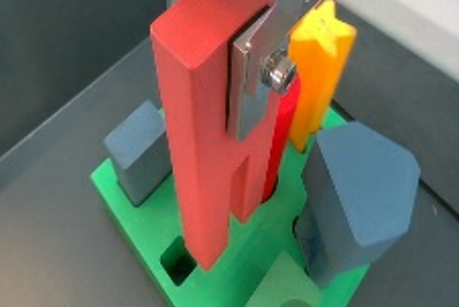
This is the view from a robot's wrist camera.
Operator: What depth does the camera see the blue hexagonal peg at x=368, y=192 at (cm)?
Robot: 19.4 centimeters
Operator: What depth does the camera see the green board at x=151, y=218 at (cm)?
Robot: 29.5 centimeters
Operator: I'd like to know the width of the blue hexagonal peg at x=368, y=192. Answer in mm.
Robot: 63 millimeters
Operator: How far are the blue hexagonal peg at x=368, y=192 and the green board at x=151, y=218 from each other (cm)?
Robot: 18.4 centimeters
